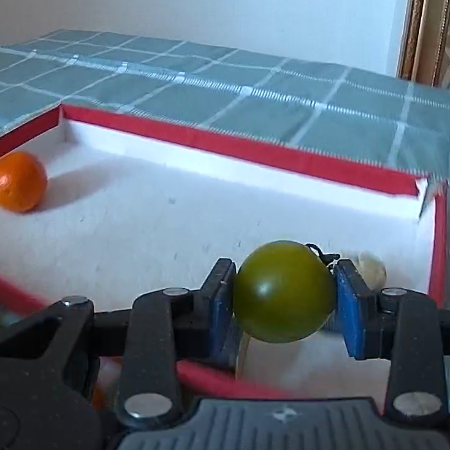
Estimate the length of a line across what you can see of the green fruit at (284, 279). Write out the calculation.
Physical size: about 3.2 cm
Edges: (284, 240), (284, 342)
Size in the image = 342 - 240 = 102 px
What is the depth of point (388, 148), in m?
0.43
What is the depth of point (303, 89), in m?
0.55
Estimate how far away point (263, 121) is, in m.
0.46
